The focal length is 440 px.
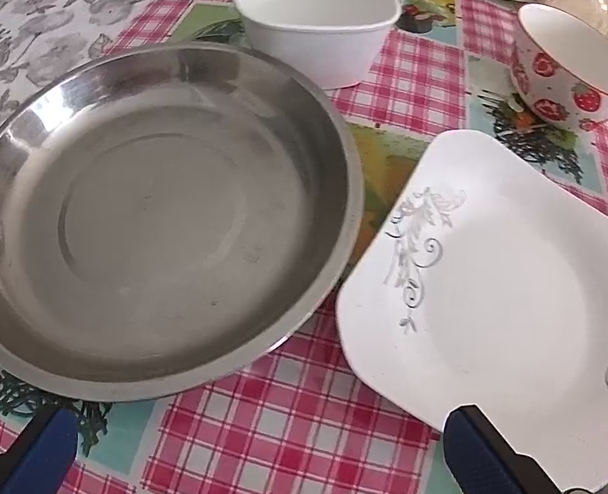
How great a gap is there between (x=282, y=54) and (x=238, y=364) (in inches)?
7.63

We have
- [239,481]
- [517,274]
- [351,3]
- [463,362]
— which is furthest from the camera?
[351,3]

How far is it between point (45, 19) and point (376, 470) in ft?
1.63

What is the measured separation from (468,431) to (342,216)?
0.13 meters

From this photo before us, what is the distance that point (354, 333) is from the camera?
180 mm

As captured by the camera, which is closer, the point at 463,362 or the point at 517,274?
the point at 463,362

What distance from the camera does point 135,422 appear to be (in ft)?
0.59

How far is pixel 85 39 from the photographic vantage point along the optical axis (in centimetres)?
33.1

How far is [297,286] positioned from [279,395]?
0.05 meters

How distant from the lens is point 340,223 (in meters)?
0.21

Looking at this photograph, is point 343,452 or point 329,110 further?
point 329,110

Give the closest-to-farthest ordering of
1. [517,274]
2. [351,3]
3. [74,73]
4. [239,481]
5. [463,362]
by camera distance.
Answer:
[239,481]
[463,362]
[517,274]
[74,73]
[351,3]

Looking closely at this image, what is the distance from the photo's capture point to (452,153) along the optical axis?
0.779 feet

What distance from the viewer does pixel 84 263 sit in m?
0.22

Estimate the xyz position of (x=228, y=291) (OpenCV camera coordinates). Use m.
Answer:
(-0.038, 0.022, 0.218)

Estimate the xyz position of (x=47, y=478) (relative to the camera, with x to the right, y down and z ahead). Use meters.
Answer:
(-0.057, 0.052, 0.075)

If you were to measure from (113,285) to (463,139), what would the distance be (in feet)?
0.71

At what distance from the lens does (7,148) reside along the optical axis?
0.23m

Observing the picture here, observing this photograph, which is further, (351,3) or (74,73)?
(351,3)

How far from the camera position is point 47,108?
24.8 centimetres

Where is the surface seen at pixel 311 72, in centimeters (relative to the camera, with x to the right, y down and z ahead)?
(0.7, -11.7, 27.6)

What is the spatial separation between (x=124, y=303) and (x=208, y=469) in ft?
0.31

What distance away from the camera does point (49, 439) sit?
3.14 inches
